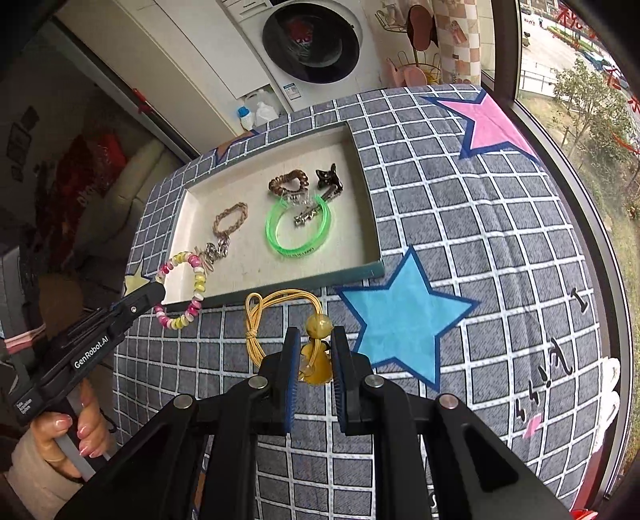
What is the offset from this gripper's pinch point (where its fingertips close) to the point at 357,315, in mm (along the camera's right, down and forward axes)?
(40, 2, 95)

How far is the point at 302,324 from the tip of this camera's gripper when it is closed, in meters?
0.114

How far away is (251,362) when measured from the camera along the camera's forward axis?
247mm

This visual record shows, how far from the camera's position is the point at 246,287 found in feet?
0.916

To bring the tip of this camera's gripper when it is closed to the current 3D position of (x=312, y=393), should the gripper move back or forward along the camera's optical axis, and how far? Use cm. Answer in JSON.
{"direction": "forward", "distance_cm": 8.4}

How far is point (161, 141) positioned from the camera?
1027 millimetres

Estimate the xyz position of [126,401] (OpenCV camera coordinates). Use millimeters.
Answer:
(-344, 235, 308)

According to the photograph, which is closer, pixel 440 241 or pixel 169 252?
pixel 440 241

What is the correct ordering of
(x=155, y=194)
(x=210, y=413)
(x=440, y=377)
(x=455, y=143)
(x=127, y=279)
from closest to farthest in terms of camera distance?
(x=210, y=413), (x=440, y=377), (x=455, y=143), (x=127, y=279), (x=155, y=194)

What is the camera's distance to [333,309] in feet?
0.773

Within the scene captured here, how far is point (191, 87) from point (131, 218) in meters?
0.690

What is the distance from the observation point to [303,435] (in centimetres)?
20.0

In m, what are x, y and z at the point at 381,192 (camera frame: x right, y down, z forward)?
(0.077, -0.091, 0.260)

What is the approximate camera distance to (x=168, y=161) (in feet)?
3.645

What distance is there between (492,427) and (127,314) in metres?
0.317

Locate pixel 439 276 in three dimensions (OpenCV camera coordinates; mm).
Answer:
(116, 3, 207)

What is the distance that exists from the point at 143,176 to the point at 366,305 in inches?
49.20

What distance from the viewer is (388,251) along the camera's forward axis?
9.25 inches

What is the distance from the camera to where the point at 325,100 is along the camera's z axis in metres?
1.169

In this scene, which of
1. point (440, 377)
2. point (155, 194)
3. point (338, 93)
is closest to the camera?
point (440, 377)

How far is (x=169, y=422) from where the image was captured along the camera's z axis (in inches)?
2.00

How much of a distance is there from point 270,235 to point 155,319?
24.4cm

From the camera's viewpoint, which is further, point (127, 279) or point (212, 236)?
point (127, 279)

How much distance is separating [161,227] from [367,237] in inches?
15.88

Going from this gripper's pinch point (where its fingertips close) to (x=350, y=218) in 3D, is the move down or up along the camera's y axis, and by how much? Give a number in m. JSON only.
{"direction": "up", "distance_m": 0.095}
